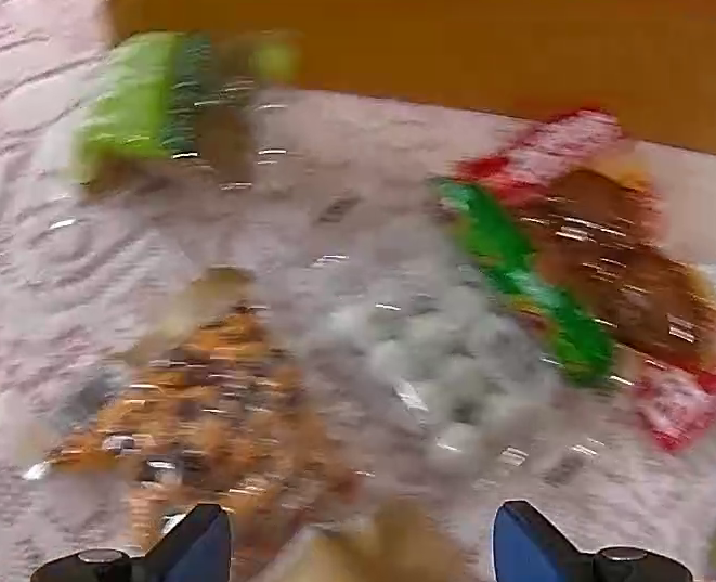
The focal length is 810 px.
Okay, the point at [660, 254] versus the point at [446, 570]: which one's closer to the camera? The point at [446, 570].
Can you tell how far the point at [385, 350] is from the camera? 9.8 inches.
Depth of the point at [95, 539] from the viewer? 8.1 inches.
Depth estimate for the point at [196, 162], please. 9.1 inches.
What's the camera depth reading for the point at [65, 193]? 10.0 inches.
